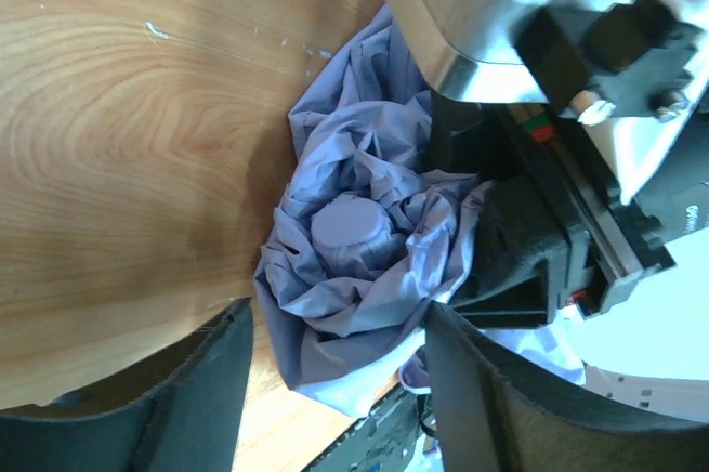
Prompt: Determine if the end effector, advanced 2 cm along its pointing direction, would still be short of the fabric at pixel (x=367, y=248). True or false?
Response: False

